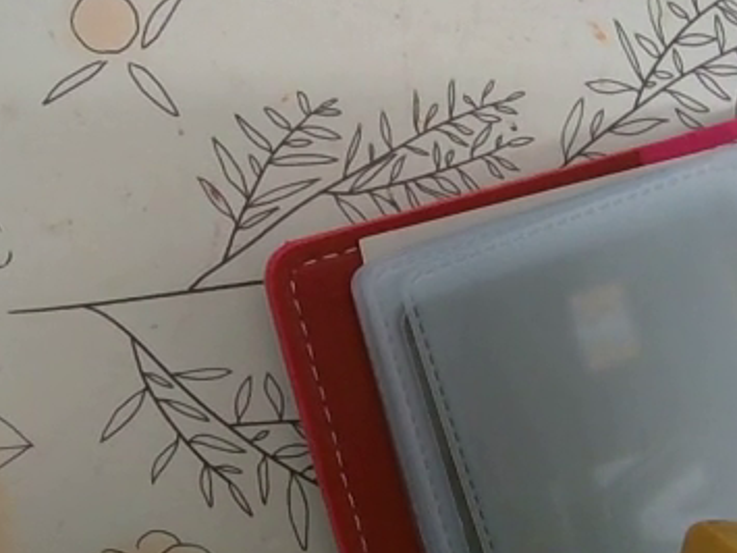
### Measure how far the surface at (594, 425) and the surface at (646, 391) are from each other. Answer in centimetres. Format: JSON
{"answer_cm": 0.9}

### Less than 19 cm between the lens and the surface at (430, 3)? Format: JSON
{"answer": true}

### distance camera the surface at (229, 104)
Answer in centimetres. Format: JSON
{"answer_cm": 11.3}

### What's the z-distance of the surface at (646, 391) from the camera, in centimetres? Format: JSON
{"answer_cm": 11.5}

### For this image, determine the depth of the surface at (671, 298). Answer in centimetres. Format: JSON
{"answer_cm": 11.8}

